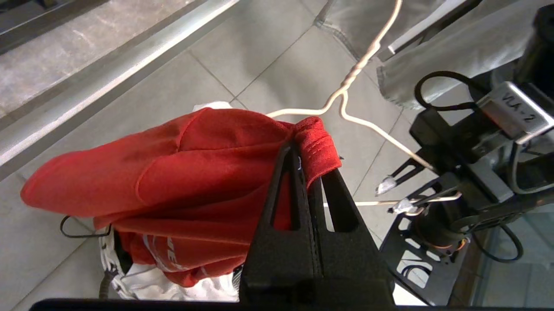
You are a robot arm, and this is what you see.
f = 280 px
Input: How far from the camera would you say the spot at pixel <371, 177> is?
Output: 133.7 centimeters.
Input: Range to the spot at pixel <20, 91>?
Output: 59.9 centimeters.
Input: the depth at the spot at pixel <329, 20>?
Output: 81.0 centimeters.
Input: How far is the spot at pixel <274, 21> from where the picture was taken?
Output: 144.0 centimeters.
